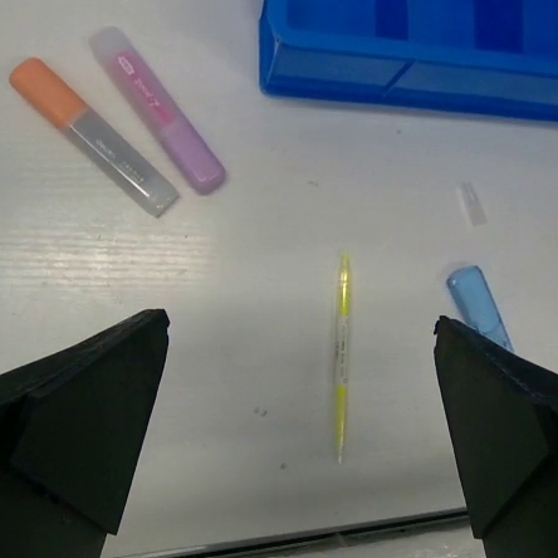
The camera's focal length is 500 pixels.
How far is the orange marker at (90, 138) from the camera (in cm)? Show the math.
Actual size: about 2.2 cm
Opposite edges: (81, 149), (106, 122)
Size in pixels = sqrt((106 - 81)^2 + (149 - 122)^2) = 37 px
Distance from the camera = focal length * actual size / size in pixels = 500 * 2.2 / 37 = 29.7 cm
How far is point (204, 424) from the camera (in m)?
0.321
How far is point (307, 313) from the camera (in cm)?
34.1
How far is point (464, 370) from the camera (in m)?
0.117
